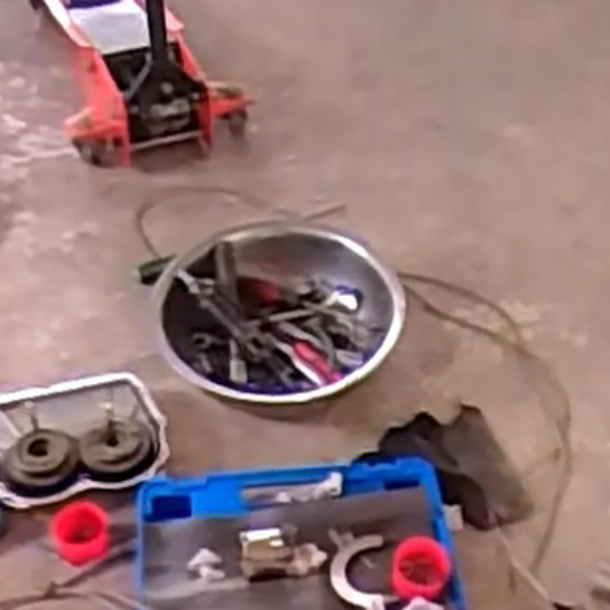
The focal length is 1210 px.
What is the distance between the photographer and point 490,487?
1704 millimetres

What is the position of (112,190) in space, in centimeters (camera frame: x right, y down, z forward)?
(-34.5, -20.5, 215.7)

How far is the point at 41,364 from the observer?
73.83 inches

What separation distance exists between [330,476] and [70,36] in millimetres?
1075

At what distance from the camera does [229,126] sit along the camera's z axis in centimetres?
225.6

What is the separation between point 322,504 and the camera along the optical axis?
1.59 metres

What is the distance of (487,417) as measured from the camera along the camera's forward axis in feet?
5.93

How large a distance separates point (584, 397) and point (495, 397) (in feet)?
0.45

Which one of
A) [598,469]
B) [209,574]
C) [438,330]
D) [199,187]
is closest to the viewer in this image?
[209,574]

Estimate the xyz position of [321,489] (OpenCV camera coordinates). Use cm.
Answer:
(2.2, 25.1, 163.8)

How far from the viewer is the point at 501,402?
1.82 m

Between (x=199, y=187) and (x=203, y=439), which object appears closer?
(x=203, y=439)

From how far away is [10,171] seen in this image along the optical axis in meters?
2.22

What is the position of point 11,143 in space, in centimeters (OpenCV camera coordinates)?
(-55.2, -30.3, 225.8)

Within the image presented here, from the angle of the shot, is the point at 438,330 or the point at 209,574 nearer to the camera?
the point at 209,574

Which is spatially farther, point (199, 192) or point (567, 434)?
point (199, 192)

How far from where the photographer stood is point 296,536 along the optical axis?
1.54 metres

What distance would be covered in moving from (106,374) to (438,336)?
20.72 inches

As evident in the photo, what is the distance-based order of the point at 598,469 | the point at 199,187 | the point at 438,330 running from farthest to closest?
the point at 199,187, the point at 438,330, the point at 598,469

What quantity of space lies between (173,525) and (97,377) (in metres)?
0.31

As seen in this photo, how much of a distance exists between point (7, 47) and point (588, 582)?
5.096ft

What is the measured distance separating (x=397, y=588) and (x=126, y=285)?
0.71 meters

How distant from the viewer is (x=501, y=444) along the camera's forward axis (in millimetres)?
1759
